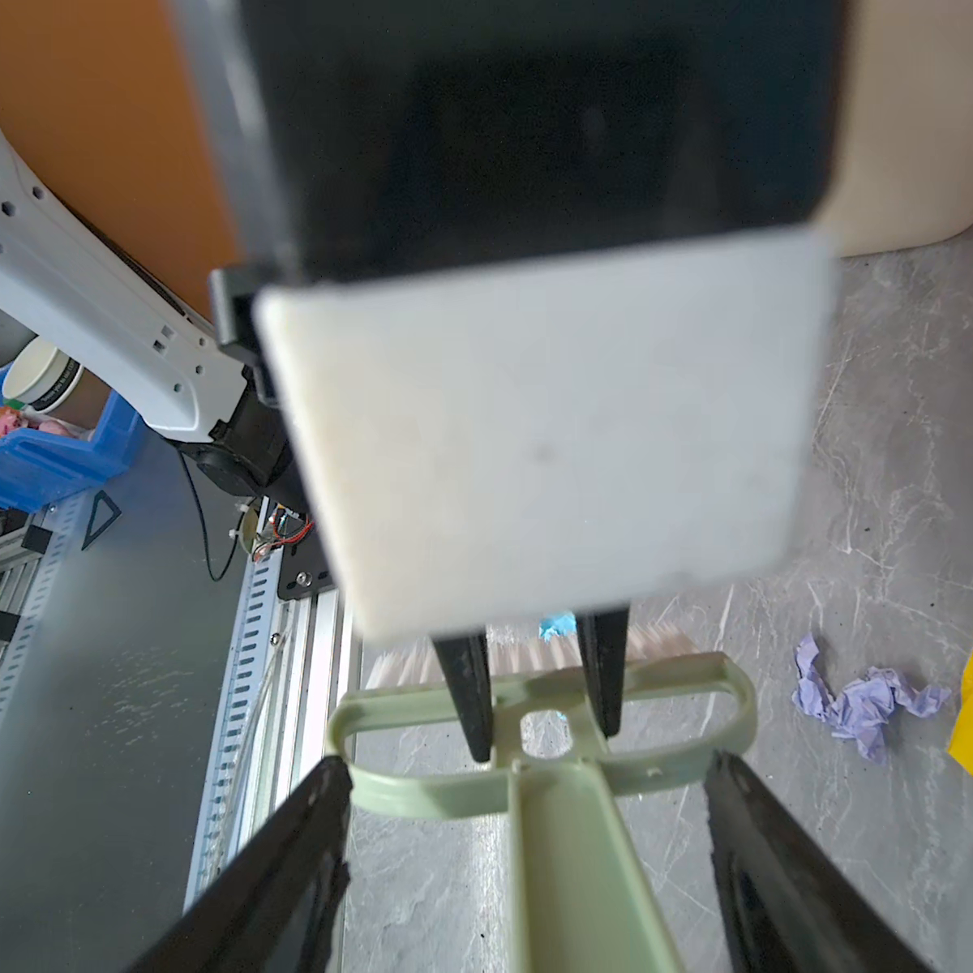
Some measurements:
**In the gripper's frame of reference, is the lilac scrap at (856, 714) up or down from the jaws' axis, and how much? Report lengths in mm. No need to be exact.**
down: 134

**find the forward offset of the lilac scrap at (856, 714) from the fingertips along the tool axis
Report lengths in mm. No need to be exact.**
125

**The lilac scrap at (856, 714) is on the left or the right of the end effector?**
right

